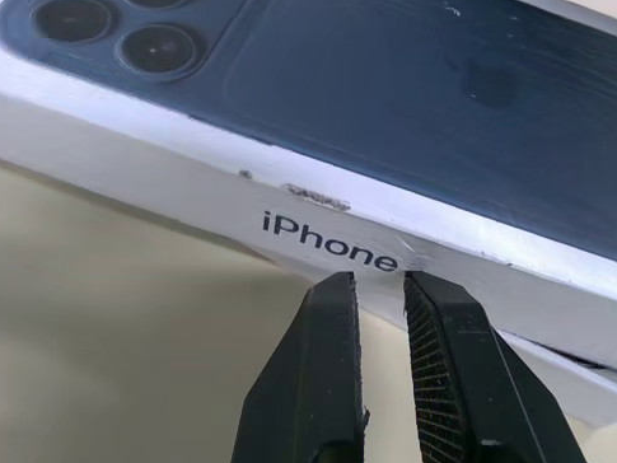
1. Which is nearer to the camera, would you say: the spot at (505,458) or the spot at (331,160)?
the spot at (505,458)
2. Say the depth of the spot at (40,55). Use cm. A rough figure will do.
10 cm
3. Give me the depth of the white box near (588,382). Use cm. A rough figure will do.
11 cm
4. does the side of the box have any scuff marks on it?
yes, there are some dark scuffs near the box's edge.
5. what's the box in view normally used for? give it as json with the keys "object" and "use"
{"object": "box", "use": "packaging and holding a new phone"}
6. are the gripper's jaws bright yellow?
no, they're black
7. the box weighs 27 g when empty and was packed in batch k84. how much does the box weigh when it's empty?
27 g
